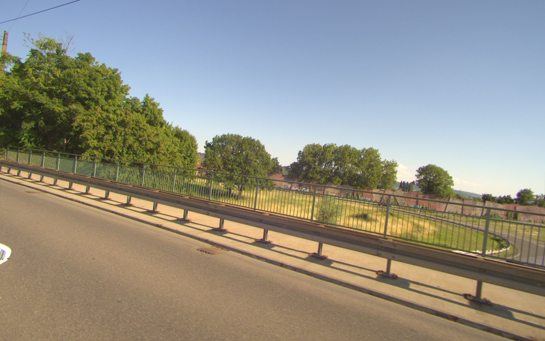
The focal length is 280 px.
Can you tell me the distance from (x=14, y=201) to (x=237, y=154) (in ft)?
218

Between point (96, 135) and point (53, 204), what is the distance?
15329 millimetres

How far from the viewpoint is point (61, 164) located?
61.6 feet

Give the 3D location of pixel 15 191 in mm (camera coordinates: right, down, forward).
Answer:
(-8943, 461, 9700)

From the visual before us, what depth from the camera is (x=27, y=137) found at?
25021 millimetres

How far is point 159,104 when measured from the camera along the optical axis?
28181 mm

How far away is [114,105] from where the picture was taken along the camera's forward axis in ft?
83.1

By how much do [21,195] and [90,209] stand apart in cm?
296

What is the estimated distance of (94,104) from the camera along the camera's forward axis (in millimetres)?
24130

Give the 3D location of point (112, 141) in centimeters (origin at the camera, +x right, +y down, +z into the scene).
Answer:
(-1271, -273, 2205)

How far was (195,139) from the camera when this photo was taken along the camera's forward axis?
62.1 meters

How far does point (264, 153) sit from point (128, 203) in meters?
59.8

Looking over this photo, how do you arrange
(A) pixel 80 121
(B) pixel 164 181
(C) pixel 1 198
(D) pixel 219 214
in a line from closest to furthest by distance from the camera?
(D) pixel 219 214, (C) pixel 1 198, (B) pixel 164 181, (A) pixel 80 121

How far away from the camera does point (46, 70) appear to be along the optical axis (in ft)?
75.6

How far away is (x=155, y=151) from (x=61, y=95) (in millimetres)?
10740

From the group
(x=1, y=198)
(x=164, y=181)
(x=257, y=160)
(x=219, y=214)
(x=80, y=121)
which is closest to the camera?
(x=219, y=214)

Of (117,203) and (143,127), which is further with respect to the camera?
(143,127)

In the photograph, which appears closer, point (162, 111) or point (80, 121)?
point (80, 121)

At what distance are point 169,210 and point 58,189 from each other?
548 centimetres

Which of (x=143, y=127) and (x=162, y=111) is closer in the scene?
(x=143, y=127)

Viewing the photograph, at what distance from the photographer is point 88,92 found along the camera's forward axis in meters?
24.0

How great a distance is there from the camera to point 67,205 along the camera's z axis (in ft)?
27.4

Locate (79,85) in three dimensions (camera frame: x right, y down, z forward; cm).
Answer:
(-1598, -732, 2299)
